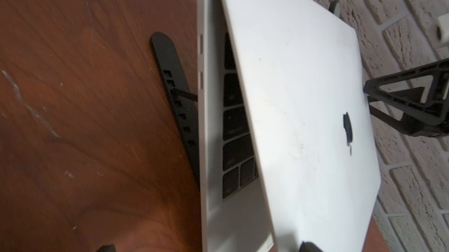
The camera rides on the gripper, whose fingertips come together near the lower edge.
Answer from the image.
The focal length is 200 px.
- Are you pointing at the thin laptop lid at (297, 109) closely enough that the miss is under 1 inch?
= no
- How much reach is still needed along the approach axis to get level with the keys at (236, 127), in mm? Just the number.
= 49
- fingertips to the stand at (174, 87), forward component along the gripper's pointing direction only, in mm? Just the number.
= 145
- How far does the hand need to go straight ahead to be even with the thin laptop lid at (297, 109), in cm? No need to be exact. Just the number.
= 5
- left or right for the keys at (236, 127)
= right
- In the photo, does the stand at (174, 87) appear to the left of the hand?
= yes
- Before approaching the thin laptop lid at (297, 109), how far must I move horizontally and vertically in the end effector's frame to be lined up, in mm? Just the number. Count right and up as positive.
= 51, 50
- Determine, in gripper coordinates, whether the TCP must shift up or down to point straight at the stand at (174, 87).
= up
